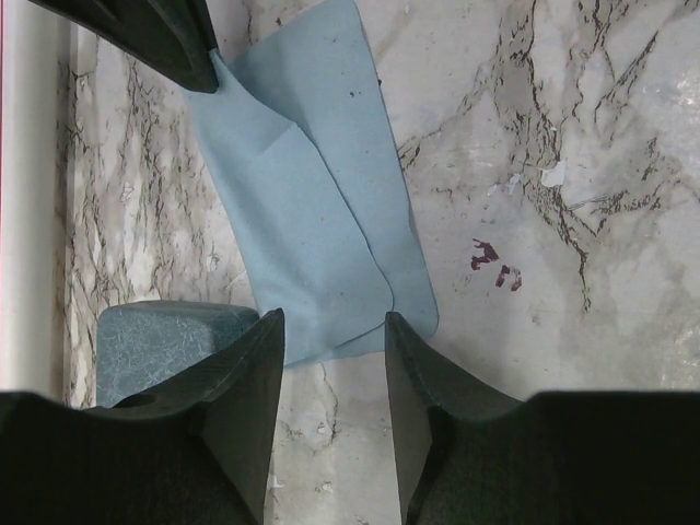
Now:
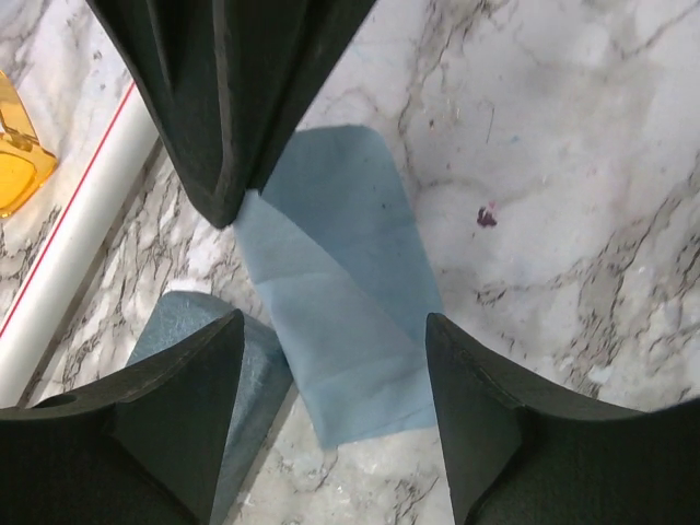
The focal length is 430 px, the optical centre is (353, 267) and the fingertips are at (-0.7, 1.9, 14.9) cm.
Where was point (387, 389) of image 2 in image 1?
[344, 300]
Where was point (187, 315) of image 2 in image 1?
[124, 324]
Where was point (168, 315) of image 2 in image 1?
[109, 333]
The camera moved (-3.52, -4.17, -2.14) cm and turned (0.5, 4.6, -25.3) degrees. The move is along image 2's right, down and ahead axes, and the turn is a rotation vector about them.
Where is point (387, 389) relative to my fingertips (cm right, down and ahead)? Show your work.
In image 1: (344, 300)
Lens distortion: small
Without the rotation = (344, 300) rotated by (-0.5, -4.6, 25.3) degrees = (296, 289)
Parallax in y = 289 - 389 = -100 px
Pixels from centre = 289 - 267 = 22 px
Depth = (focal length * move down - pixels from centre * move ahead) / parallax = (430 * (-4.17) - 22 * (-2.14)) / (-100) = (-1793.1 - (-47.08)) / (-100) = -1746.02 / (-100) = 17.5 cm
Right of the camera = (x - centre x) * depth / focal length = (387 - 353) * 17.5 / 430 = 1.4 cm
Down from the camera = (y - centre y) * depth / focal length = (389 - 267) * 17.5 / 430 = 5.0 cm
Offset = (right, down, depth) - fingertips = (1.4, 5.0, 17.5) - (-0.7, 1.9, 14.9) = (2.1, 3.1, 2.6) cm
Between the fingers? no
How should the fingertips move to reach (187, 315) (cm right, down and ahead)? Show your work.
In image 1: (124, 324)
Lens distortion: small
Without the rotation = (124, 324) rotated by (-0.5, -4.6, 25.3) degrees = (75, 214)
Parallax in x = 75 - 187 = -112 px
Pixels from centre = 75 - 353 = -278 px
Depth = (focal length * move right - pixels from centre * move ahead) / parallax = (430 * (-3.52) - (-278) * (-2.14)) / (-112) = (-1513.6 - 594.92) / (-112) = -2108.52 / (-112) = 18.8 cm
Right of the camera = (x - centre x) * depth / focal length = (187 - 353) * 18.8 / 430 = -7.3 cm
Down from the camera = (y - centre y) * depth / focal length = (315 - 267) * 18.8 / 430 = 2.1 cm
Offset = (right, down, depth) - fingertips = (-7.3, 2.1, 18.8) - (-0.7, 1.9, 14.9) = (-6.6, 0.2, 3.9) cm
Between the fingers? no
